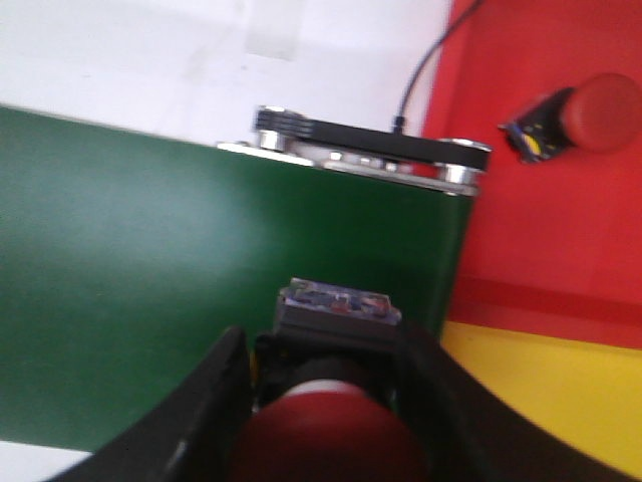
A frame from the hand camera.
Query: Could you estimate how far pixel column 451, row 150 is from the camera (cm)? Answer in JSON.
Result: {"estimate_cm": 23.6}
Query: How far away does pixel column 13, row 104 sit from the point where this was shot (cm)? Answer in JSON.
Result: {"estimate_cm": 28.0}
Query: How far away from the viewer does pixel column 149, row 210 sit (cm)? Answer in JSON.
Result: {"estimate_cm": 22.6}
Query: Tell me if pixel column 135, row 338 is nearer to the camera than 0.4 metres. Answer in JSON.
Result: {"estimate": true}
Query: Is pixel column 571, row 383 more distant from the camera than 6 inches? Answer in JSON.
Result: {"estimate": true}
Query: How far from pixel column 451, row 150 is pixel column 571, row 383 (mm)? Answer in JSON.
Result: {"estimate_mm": 190}
